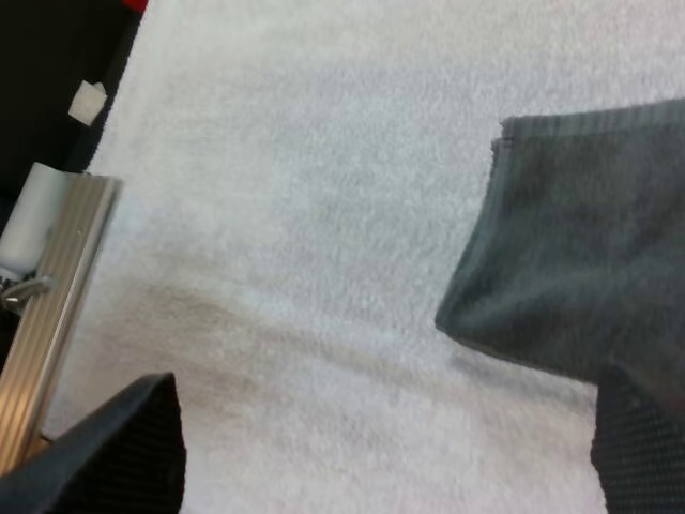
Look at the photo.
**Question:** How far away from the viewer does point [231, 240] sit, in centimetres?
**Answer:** 56.2

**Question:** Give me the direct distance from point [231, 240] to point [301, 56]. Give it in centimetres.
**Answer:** 17.4

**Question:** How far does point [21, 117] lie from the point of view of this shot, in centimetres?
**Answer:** 106.3

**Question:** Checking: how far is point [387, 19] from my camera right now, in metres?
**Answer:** 0.523

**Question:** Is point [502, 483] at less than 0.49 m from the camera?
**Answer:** yes

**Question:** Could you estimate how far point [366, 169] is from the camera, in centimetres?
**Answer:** 49.3

